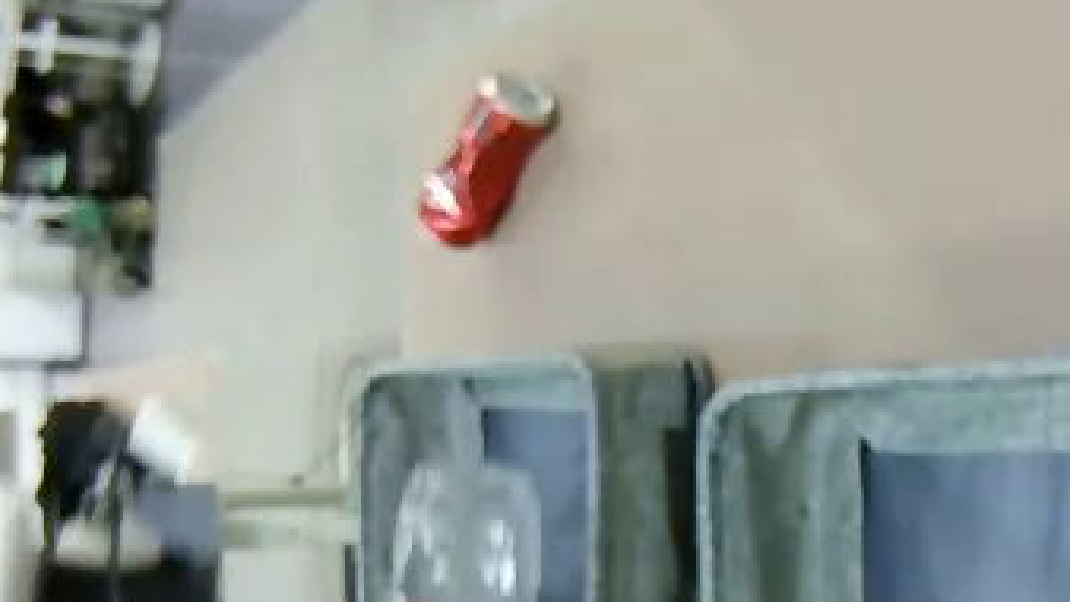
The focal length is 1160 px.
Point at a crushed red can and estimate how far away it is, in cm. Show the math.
Location: (463, 198)
Edge pixels: (440, 239), (531, 80)
Size in pixels = √((531 − 440)² + (239 − 80)²) = 183 px
Physical size ≈ 13.0 cm
Distance from the camera = focal length × physical size / size in pixels = 1160 × 13.0 / 183 = 82.4 cm
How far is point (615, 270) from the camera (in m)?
0.73
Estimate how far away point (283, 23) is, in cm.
367.3
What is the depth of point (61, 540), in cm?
37.3
